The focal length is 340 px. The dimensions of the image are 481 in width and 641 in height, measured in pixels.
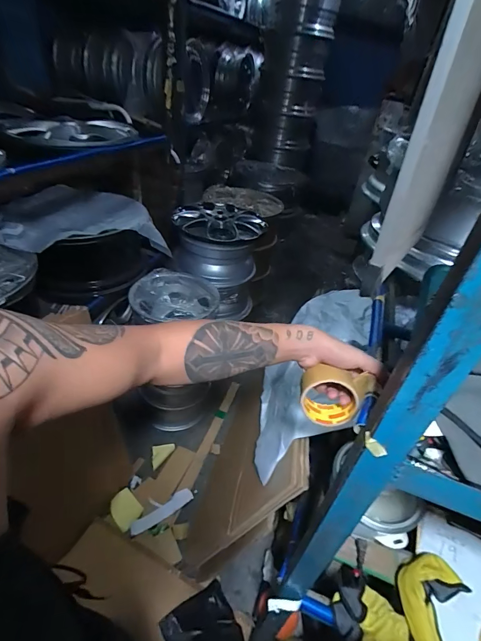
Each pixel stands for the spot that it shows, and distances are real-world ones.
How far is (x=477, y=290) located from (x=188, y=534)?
5.104 ft

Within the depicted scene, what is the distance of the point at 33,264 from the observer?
4.279 feet

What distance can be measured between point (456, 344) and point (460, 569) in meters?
0.87

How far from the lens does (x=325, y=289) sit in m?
1.38

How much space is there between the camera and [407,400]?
1.129 feet

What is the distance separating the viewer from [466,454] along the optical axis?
1.362 feet

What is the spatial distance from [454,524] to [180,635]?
1006 mm

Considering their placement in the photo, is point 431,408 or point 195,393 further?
point 195,393

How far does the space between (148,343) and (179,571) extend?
133.1 centimetres

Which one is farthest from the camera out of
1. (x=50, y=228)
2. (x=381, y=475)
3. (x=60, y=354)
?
(x=50, y=228)

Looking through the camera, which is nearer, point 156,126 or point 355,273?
point 355,273

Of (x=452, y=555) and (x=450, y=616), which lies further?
(x=452, y=555)

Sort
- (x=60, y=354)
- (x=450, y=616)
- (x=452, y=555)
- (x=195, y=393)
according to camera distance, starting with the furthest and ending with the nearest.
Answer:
(x=195, y=393), (x=452, y=555), (x=450, y=616), (x=60, y=354)

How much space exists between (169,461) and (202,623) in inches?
26.21

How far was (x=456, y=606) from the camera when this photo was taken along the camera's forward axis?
77.7 centimetres

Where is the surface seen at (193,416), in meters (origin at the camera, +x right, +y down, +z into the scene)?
(-0.270, 0.549, 1.947)

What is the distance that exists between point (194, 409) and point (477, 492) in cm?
169.8

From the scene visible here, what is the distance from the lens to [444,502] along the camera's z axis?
403 mm

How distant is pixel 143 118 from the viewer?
204.6 centimetres

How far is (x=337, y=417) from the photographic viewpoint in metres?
0.53

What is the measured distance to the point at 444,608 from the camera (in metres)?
0.77

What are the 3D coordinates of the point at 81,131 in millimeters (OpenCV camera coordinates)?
(-630, -751, 1360)

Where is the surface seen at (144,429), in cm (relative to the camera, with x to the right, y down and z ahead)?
(-51.7, 58.8, 184.5)
